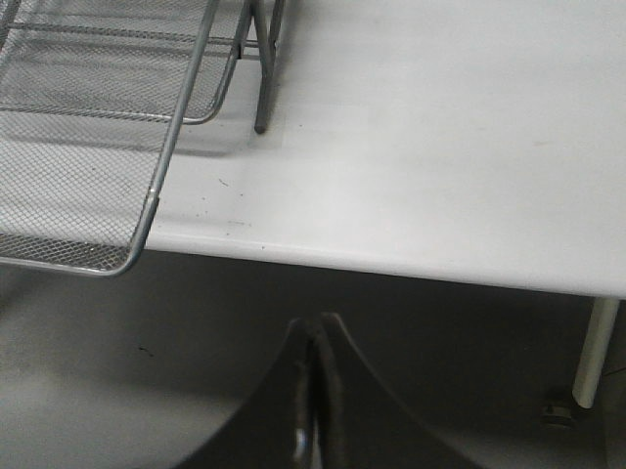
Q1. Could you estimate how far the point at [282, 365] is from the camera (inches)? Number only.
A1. 3.5

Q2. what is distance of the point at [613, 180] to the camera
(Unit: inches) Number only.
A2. 15.5

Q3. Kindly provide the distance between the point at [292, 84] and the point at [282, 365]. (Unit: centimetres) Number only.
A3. 40.3

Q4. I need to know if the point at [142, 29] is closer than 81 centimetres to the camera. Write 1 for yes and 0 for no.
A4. 1

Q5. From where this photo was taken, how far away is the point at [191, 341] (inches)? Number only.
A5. 44.6

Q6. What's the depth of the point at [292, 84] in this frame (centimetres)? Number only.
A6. 45.9

